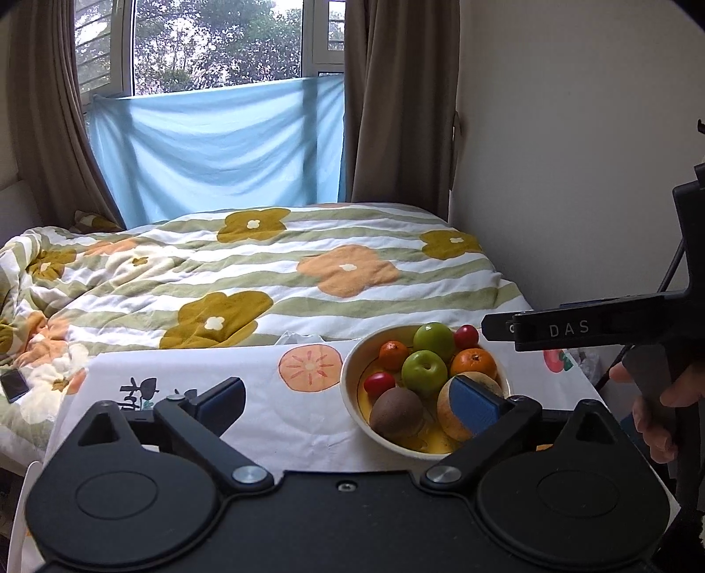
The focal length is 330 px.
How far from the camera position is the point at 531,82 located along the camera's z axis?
2.559ft

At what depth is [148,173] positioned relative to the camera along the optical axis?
1.330m

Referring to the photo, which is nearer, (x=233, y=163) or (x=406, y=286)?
(x=406, y=286)

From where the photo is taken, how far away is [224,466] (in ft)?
0.207

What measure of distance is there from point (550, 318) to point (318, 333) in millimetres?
602

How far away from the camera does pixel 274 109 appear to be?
1.323m

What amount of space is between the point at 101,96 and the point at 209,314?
138.1 cm

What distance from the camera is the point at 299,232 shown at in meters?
1.136

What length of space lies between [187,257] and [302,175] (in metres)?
0.788

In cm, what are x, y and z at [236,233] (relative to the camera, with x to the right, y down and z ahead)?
(-40.6, -26.6, 114.7)

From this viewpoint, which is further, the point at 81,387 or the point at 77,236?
the point at 77,236

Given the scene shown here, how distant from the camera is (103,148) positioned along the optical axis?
1.174 metres

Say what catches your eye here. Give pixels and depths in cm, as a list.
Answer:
- flowered duvet (309, 272): 93.0 cm
- white cloth (198, 366): 39.9 cm
- brown kiwi (397, 412): 31.2 cm
- cream bowl (348, 383): 35.6 cm
- small tangerine (393, 355): 38.7 cm

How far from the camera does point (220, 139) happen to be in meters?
1.340

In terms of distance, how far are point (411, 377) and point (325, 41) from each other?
5.144ft

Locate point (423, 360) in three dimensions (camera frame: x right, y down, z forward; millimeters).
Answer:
(83, 60, 348)

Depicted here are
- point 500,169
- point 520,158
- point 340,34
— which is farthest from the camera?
point 340,34

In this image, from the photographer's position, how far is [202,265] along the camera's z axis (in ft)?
3.245
